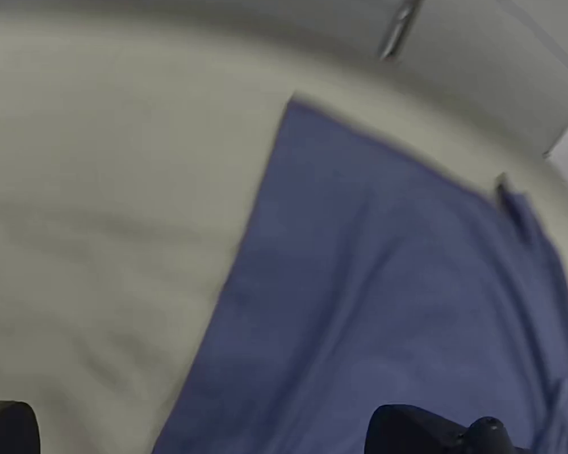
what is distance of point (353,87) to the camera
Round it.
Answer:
56 centimeters.
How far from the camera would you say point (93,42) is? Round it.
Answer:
41 centimeters.
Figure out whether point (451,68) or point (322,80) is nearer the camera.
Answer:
Point (322,80).
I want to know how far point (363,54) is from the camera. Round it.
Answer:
80 centimeters.
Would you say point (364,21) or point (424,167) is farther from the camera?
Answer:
Point (364,21).
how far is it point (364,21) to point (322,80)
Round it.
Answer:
91 centimeters.
